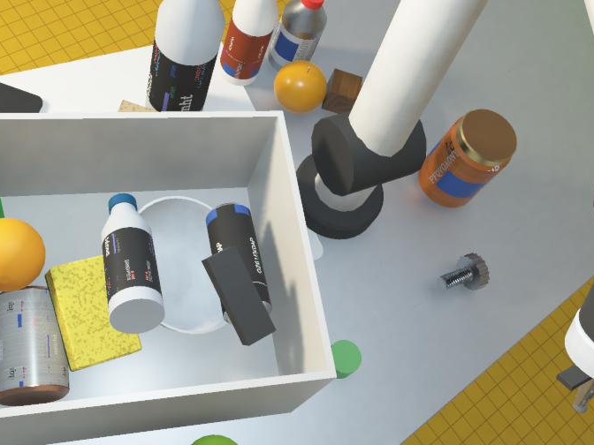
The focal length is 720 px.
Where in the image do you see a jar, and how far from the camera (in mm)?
(468, 158), 919 mm

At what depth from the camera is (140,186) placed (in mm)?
889

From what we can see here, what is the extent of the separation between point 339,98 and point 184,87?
0.806 feet

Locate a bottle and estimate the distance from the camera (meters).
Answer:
[131, 268], 0.677 meters

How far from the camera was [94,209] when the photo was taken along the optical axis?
0.873 metres

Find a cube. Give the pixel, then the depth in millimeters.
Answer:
[341,92], 1004 millimeters

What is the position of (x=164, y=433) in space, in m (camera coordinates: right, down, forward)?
(-0.145, 0.231, 0.787)

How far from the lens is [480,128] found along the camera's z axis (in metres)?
0.924

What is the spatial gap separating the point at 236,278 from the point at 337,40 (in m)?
0.517

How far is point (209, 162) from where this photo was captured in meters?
0.864

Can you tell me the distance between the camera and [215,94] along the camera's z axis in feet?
3.272

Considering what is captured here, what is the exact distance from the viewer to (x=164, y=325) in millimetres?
762

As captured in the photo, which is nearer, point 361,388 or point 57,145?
point 57,145

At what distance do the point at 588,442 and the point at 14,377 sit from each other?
1516 mm

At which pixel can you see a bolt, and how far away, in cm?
[466, 274], 94.2 cm

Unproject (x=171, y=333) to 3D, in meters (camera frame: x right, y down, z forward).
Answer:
(-0.146, 0.128, 0.833)

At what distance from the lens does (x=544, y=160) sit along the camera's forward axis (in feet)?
3.626

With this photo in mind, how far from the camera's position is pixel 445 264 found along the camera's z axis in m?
0.978

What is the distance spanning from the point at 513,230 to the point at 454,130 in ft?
0.632
